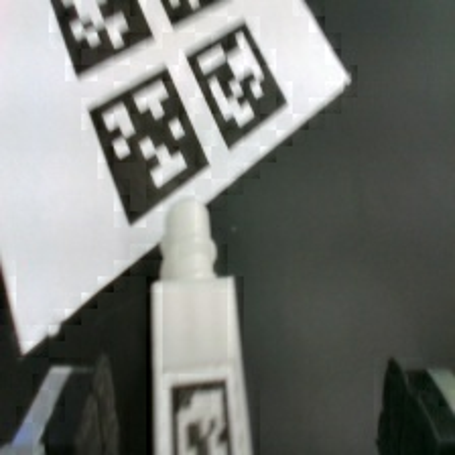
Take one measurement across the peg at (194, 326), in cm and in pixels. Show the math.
True size ~ 2.9 cm
Edge pixels: (152, 328), (235, 326)
Size in the image = sqrt((235 - 152)**2 + (328 - 326)**2) = 83 px
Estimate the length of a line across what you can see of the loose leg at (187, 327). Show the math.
True size ~ 3.1 cm
Edge pixels: (150, 328), (238, 326)
Size in the image = sqrt((238 - 150)**2 + (328 - 326)**2) = 88 px
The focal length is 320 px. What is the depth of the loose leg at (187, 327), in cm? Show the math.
Distance from the camera = focal length * true size / size in the image = 320 * 3.1 / 88 = 11.3 cm
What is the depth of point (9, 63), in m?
0.173
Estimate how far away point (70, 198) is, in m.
0.155
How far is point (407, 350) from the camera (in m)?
0.162
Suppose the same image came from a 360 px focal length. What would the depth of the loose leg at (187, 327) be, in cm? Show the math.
Distance from the camera = focal length * true size / size in the image = 360 * 3.1 / 88 = 12.7 cm
